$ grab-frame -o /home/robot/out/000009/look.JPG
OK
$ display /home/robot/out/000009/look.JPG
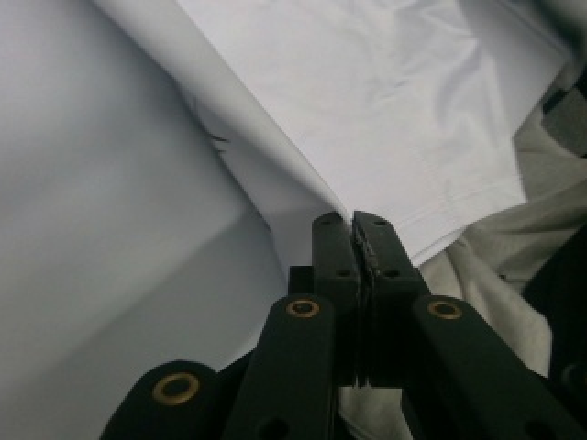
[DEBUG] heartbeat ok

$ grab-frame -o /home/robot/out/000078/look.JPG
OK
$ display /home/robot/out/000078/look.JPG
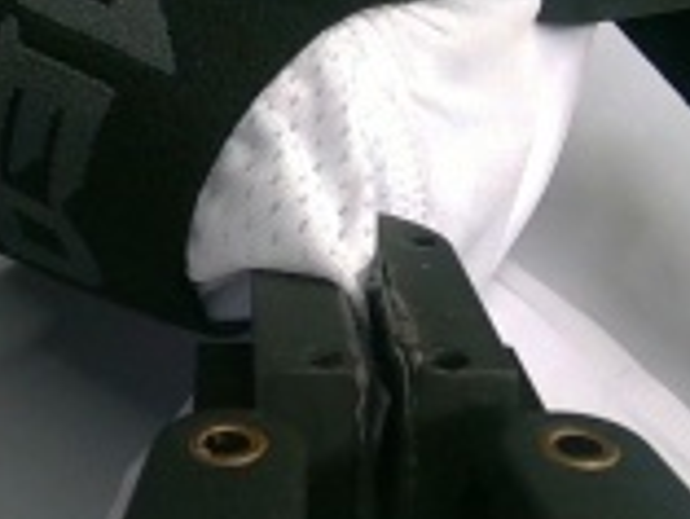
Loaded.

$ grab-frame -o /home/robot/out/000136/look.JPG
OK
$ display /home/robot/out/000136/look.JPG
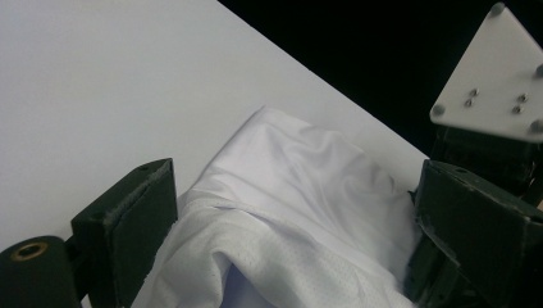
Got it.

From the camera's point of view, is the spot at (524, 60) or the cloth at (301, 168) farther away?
cloth at (301, 168)
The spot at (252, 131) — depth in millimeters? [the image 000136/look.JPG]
247
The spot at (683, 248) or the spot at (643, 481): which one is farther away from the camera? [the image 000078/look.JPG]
spot at (683, 248)
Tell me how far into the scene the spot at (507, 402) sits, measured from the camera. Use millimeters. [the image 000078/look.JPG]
84
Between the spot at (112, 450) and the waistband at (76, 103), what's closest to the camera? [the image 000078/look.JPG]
waistband at (76, 103)
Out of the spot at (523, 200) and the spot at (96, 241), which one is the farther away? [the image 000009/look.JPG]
spot at (523, 200)
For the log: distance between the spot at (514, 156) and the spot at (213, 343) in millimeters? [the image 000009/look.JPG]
177
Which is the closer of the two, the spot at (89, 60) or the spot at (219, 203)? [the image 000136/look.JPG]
spot at (219, 203)
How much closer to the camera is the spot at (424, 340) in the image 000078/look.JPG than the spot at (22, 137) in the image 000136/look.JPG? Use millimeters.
57
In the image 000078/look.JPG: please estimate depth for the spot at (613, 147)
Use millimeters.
357
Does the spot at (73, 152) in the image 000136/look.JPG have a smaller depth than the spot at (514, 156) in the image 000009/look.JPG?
yes
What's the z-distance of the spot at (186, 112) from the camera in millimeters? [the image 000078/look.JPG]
99
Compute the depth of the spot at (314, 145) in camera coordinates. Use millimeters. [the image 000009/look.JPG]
157
